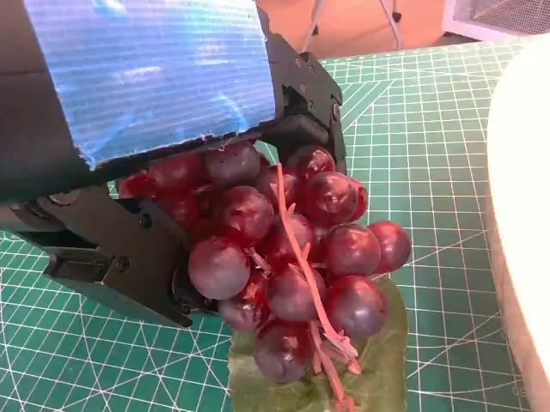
Prompt: What's the front-to-back distance from the spot at <461, 385> to the spot at <43, 365>, relative to the camera? Give it in cm. Just the number.
Response: 3.9

Prompt: What's the front-to-back distance from the spot at <515, 390> to the spot at <433, 263>, relative to the camera? Give it in cm. Just the number.
Response: 3.6

Prompt: What's the front-to-back distance from the spot at <425, 314> to the spot at <394, 164>, relative to the camera? Give it in cm. Just the number.
Response: 5.8

Prompt: 40 cm: is the spot at <13, 254> farther than that from the camera? Answer yes or no.
Response: No

